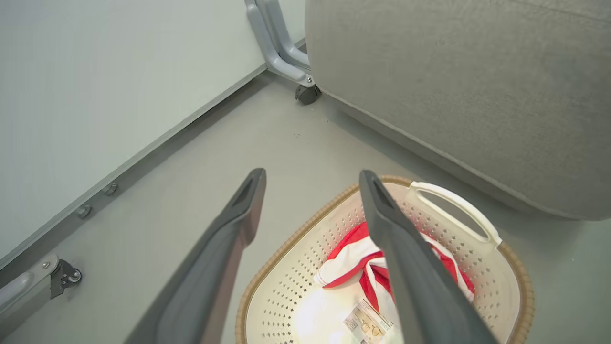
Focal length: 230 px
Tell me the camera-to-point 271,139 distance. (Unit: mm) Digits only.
638
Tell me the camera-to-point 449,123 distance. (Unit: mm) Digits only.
322
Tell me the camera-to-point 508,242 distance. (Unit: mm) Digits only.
381
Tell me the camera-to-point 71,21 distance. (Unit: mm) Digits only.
402
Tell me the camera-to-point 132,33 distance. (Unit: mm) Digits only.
478
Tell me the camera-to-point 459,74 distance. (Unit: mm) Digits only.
273
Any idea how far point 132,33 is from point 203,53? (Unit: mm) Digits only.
159
